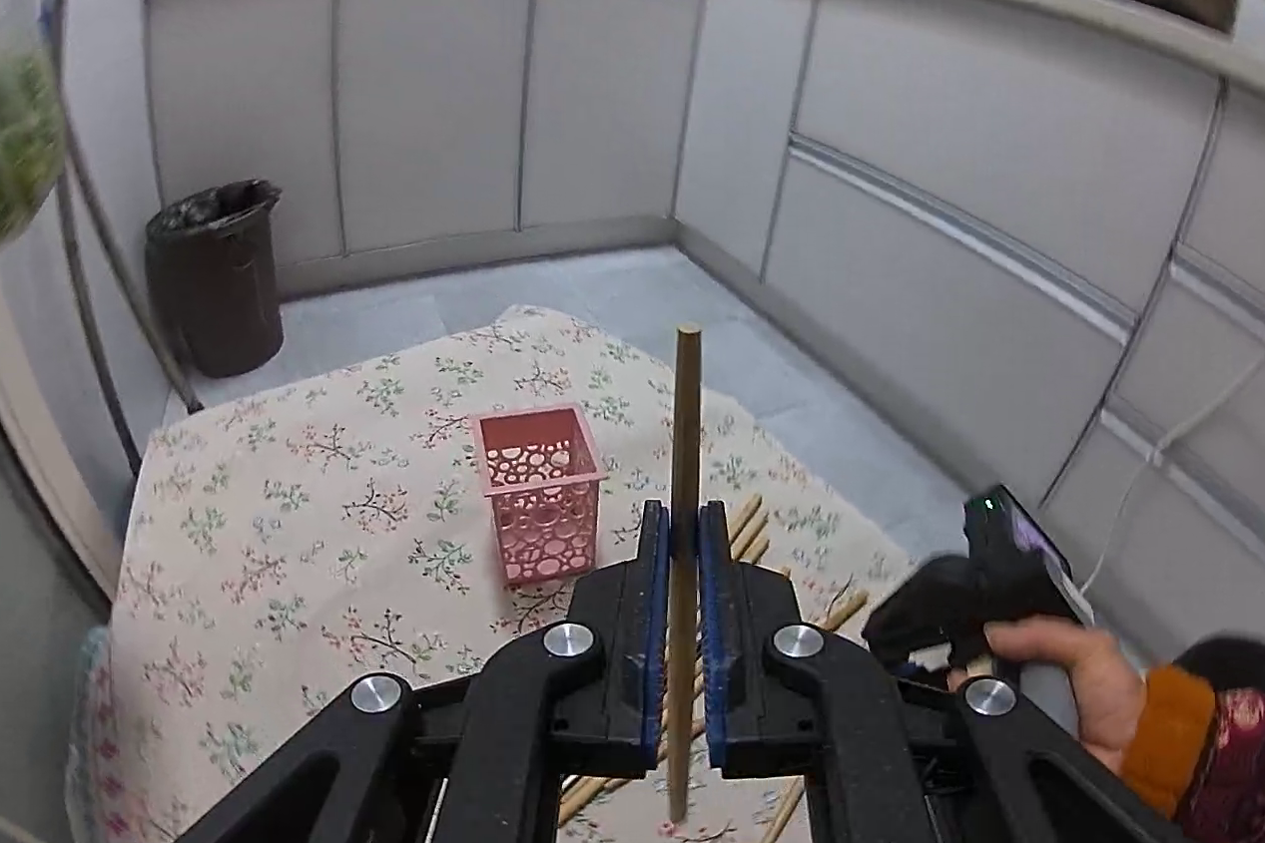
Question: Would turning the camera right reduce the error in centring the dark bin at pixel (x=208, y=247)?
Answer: no

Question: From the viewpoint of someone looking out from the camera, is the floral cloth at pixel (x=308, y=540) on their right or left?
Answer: left

